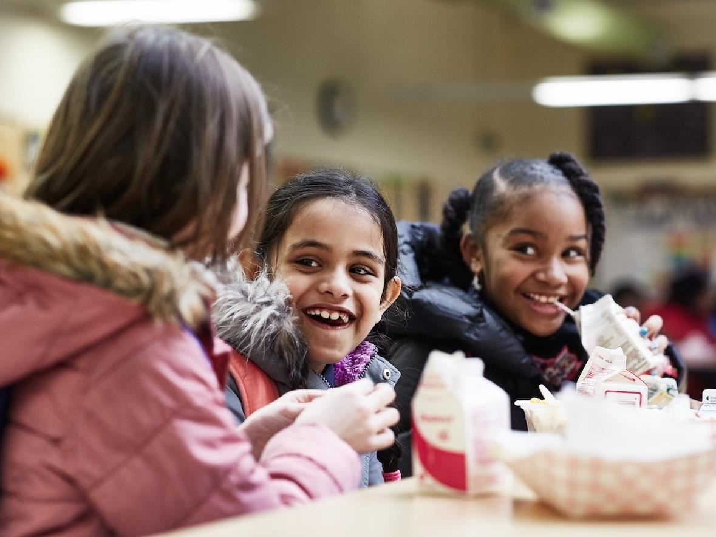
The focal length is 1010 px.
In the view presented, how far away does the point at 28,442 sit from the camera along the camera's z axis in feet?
3.43

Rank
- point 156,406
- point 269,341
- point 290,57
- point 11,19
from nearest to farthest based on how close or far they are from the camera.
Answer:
point 156,406, point 269,341, point 11,19, point 290,57

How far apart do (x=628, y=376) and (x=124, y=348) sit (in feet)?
2.65

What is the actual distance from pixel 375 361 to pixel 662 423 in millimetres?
864

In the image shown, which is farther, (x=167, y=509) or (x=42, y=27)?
(x=42, y=27)

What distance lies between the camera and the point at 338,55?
7.78 metres

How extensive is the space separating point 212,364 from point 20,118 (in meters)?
4.55

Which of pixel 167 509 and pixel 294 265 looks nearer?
pixel 167 509

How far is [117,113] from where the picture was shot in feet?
3.73

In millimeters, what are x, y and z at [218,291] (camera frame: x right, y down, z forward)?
(-223, 36, 1609)

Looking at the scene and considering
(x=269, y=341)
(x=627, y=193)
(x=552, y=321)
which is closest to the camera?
(x=269, y=341)

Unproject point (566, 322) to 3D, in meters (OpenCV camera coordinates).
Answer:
(0.47, 0.12, 2.25)

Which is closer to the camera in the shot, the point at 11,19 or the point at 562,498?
the point at 562,498

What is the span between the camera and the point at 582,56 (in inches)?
395

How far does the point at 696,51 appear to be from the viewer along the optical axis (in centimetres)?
964

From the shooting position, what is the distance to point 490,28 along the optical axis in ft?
33.9

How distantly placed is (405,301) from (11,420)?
1.11m

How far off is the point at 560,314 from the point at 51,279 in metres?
1.33

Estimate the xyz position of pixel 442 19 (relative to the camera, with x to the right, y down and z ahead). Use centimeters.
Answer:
(78, -231, 932)

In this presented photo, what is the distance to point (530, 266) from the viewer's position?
82.7 inches

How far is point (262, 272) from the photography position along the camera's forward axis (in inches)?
68.6

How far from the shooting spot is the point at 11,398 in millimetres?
1077

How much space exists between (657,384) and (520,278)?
1.92 feet
